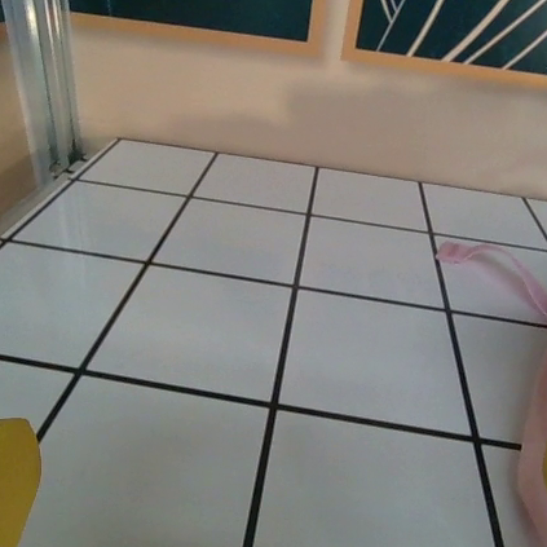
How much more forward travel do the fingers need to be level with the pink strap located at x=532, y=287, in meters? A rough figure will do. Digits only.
0.25
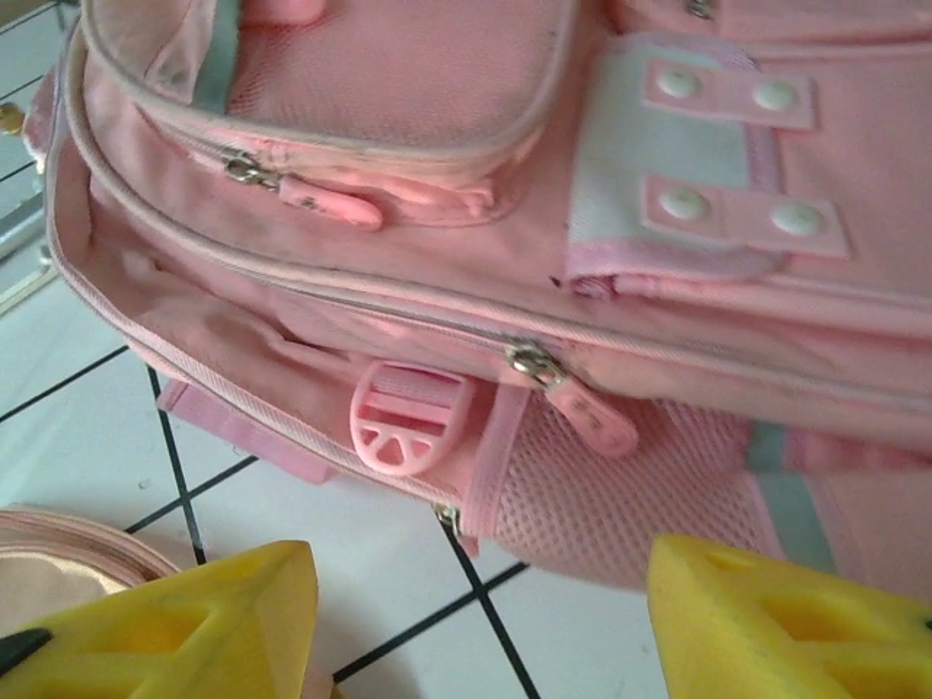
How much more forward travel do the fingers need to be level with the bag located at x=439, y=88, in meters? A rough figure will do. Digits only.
0.12
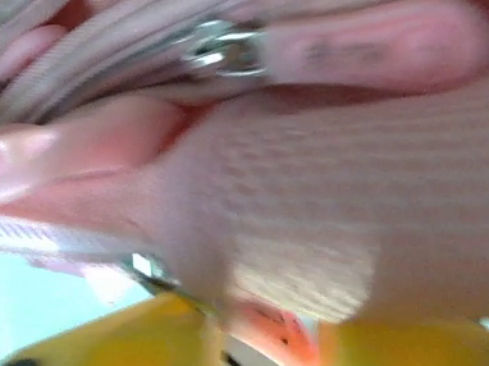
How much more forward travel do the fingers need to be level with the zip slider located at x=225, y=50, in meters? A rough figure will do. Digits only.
0.03
